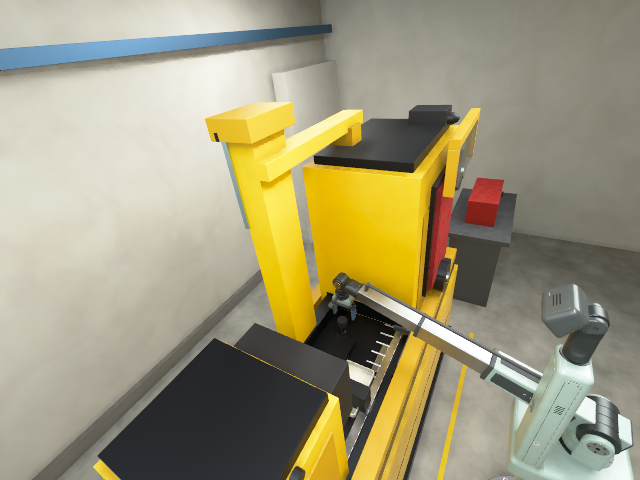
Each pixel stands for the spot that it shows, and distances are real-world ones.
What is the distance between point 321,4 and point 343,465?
13.633 ft

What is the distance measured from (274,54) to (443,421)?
3.370 m

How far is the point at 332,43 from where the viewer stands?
11.874ft

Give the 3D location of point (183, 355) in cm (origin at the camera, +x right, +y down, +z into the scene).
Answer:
(-118.5, 100.3, 270.0)

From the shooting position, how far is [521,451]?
105.8 centimetres

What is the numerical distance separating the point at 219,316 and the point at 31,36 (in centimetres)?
231.3

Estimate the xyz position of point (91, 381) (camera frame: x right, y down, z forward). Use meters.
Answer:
(-1.548, 0.958, 2.106)

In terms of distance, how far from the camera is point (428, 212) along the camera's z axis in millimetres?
1347

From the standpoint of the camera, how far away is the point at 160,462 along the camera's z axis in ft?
2.445

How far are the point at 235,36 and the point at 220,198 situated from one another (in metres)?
1.285

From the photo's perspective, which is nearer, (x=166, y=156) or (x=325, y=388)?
(x=325, y=388)

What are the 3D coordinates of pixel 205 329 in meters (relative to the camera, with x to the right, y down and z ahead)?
(-1.055, 0.824, 2.865)

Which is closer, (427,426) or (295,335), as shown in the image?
(295,335)

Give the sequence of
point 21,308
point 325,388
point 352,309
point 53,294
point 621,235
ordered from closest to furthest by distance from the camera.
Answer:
1. point 325,388
2. point 352,309
3. point 21,308
4. point 53,294
5. point 621,235

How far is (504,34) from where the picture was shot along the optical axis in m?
2.830

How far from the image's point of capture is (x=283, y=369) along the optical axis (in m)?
1.011

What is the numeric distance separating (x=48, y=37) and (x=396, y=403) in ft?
7.921

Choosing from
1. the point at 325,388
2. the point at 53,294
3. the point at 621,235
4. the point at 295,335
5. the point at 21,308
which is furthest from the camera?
the point at 621,235

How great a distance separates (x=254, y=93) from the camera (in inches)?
113.15

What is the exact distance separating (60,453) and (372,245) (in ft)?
7.994

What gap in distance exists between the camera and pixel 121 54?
1.777 m

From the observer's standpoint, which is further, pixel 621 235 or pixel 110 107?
pixel 621 235

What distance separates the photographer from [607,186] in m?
3.030
